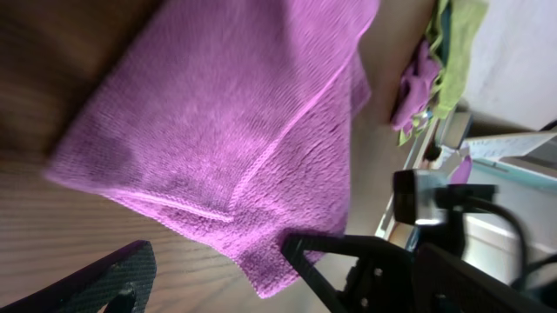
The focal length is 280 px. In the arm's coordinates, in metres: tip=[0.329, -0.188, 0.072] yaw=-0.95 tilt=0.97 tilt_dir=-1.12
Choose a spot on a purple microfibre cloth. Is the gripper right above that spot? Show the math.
Purple microfibre cloth: pixel (205, 139)
Spot straight below the gripper: (145, 175)
Gap right in the image ≈ 0.034 m
Gap up in the image ≈ 0.005 m
Image right, in the arm's axes = (cos(yaw), sin(yaw)) = (cos(-0.95), sin(-0.95)) = (0.582, -0.813)
Image up, in the arm's axes = (-sin(yaw), cos(yaw)) = (0.813, 0.582)
Move = gap right × image right + gap up × image up = 0.034 × (0.582, -0.813) + 0.005 × (0.813, 0.582) = (0.024, -0.025) m
Target = tip + move = (0.329, -0.188) + (0.024, -0.025) = (0.353, -0.213) m
Distance to move = √(0.024² + (-0.025)²) = 0.035 m
Lined up (within 0.02 m)? 0.035 ≥ 0.02, so no
